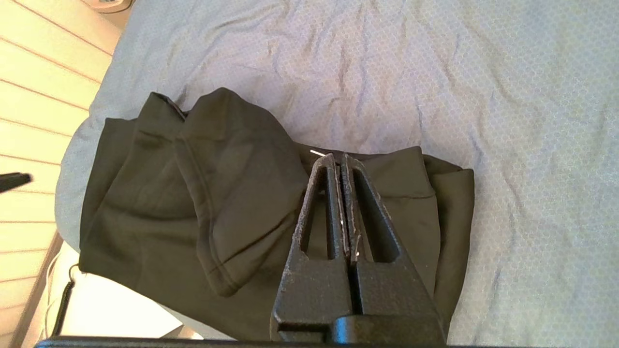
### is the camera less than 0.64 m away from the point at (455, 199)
Yep.

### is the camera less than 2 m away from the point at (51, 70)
Yep.

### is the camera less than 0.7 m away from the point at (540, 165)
Yep.

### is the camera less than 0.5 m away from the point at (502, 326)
Yep.

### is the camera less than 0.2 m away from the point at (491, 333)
Nope.

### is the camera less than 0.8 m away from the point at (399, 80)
Yep.

